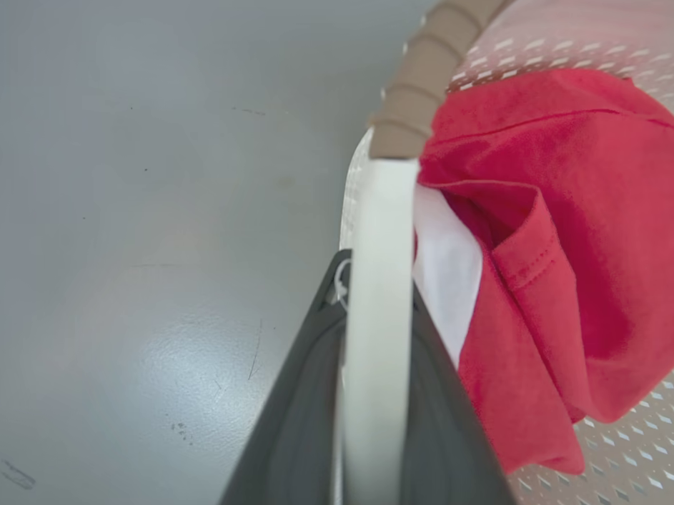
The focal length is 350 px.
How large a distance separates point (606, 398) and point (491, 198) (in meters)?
0.103

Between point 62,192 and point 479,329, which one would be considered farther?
point 62,192

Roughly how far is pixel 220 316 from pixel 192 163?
0.284 ft

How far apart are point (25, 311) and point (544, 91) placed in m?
0.273

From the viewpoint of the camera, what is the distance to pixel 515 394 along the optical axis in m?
0.118

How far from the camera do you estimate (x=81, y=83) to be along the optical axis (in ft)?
0.583

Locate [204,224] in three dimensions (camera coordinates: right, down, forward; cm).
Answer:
(-7.3, -1.6, 19.8)

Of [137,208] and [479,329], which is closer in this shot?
[479,329]

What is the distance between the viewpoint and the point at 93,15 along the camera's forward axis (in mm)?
171

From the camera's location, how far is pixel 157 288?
0.659 feet

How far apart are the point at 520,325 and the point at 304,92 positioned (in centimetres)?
15.5

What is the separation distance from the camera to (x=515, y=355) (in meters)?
0.117

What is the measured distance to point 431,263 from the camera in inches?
4.29

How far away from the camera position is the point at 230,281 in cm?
20.1

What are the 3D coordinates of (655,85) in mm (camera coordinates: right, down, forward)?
(146, -77, 145)

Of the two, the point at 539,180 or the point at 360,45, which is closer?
the point at 539,180

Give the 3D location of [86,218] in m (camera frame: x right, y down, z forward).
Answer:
(-0.136, -0.018, 0.193)

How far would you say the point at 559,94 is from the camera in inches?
4.62

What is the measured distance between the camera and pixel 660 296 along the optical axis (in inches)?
4.81

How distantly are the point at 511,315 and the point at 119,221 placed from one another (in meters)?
0.199
